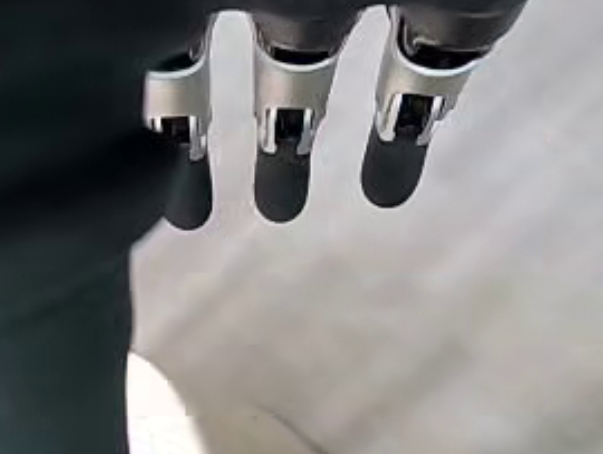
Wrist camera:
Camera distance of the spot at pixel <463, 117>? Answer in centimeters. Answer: It's about 77.4 centimeters away.
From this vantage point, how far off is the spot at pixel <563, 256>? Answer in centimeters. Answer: 64.3 centimeters from the camera.
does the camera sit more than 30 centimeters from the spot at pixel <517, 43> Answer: Yes
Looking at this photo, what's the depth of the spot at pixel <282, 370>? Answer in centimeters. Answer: Estimated at 79.8 centimeters.
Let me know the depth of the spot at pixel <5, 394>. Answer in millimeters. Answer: About 64 millimeters.
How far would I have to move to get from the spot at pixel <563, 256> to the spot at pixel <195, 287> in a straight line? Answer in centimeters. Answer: The distance is about 50.8 centimeters.
